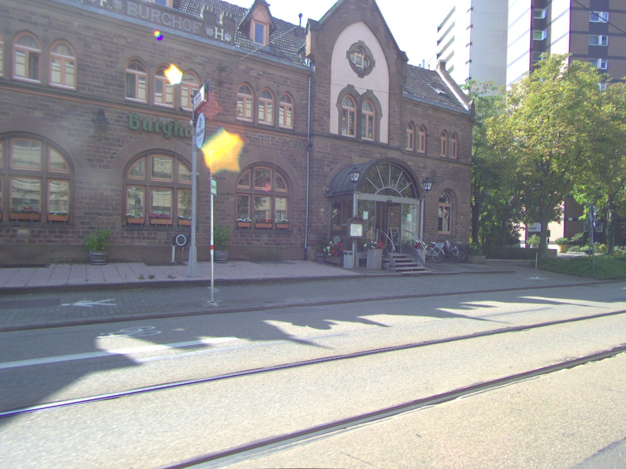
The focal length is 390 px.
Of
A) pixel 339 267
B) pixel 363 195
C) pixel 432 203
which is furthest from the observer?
pixel 432 203

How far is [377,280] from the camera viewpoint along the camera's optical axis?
12710 millimetres

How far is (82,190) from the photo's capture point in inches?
486

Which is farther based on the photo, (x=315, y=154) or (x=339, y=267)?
(x=315, y=154)

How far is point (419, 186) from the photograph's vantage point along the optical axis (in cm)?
2039

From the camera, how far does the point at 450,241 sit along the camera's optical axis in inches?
760

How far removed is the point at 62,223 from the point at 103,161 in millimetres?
2324

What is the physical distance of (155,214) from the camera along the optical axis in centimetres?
1364

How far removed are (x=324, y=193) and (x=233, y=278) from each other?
663cm

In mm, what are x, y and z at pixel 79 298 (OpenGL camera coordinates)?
(-5014, -1324, -8149)

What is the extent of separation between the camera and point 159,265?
12317mm

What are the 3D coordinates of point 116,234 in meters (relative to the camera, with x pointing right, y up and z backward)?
(-6.66, 0.00, -12.89)

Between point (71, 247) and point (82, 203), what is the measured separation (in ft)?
4.62

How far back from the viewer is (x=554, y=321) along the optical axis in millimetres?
7192

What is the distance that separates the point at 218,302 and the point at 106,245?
654cm

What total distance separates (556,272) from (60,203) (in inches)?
814

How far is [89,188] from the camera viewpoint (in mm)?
12401

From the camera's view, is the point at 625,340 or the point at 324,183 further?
the point at 324,183

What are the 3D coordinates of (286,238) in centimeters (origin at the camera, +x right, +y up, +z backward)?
(-113, -16, -1629)

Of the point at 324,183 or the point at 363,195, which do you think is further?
the point at 324,183

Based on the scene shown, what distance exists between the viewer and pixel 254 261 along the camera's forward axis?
1432 centimetres

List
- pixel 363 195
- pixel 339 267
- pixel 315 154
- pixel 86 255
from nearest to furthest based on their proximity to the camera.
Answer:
pixel 86 255 → pixel 339 267 → pixel 363 195 → pixel 315 154

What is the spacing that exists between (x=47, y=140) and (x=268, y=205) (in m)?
7.87
